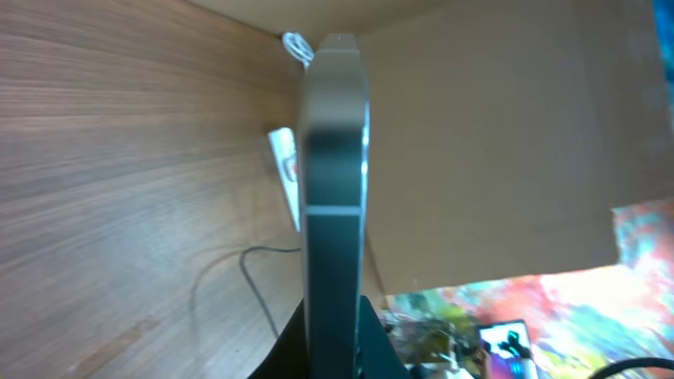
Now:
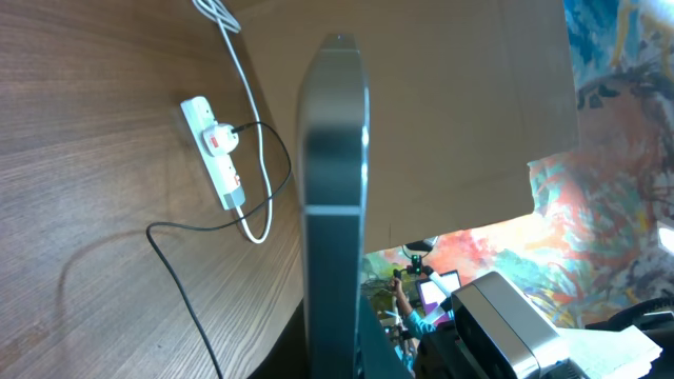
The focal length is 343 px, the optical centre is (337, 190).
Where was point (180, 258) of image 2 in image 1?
[259, 272]
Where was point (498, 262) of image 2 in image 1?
[574, 317]
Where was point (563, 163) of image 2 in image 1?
[658, 212]
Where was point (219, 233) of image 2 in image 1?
[293, 254]
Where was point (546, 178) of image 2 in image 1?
[636, 227]
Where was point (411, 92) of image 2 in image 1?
[483, 130]
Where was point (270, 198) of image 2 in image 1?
hidden
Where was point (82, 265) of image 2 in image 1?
[186, 268]
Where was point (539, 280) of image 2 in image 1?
[626, 345]
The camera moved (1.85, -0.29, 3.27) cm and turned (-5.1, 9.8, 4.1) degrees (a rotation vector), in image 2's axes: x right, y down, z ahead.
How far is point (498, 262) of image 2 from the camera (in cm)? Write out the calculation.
Same point in image 1: (574, 317)
Lens distortion: small
Corrected for the turn = (574, 317) rotated by (5.1, -9.8, -4.1) degrees = (498, 260)
Shift in y = 260 - 262 = -2 px, too small to triangulate
Depth by eye ~ 259.8 cm
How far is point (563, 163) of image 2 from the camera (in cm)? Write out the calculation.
Same point in image 1: (658, 212)
Lens distortion: small
Corrected for the turn = (658, 212) rotated by (5.1, -9.8, -4.1) degrees = (562, 162)
Shift in x = 562 - 563 = -1 px, too small to triangulate
Depth by eye ~ 240.2 cm
